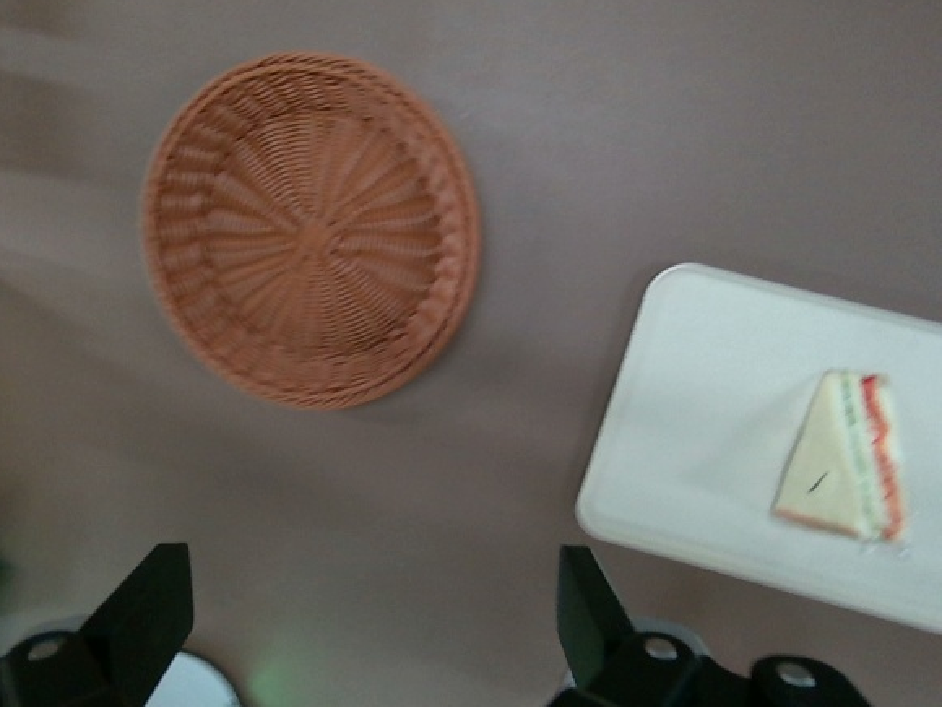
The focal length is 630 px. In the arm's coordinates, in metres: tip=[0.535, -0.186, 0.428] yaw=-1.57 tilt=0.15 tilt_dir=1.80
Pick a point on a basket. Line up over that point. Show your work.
Basket: at (311, 229)
Where the gripper would land: (477, 317)
Offset right in the picture ≈ -0.148 m
Offset up in the picture ≈ 0.079 m
Picture right, in the arm's axes = (cos(yaw), sin(yaw)) = (cos(-1.57), sin(-1.57)) = (0.001, -1.000)
Picture up, in the arm's axes = (-sin(yaw), cos(yaw)) = (1.000, 0.001)
Move = offset right × picture right + offset up × picture up = -0.148 × (0.001, -1.000) + 0.079 × (1.000, 0.001) = (0.079, 0.148) m
Goal = tip + move = (0.535, -0.186) + (0.079, 0.148) = (0.614, -0.038) m
Length of the move = √(0.079² + 0.148²) = 0.168 m
Lined up before moving (within 0.02 m)? 0.168 ≥ 0.02, so no
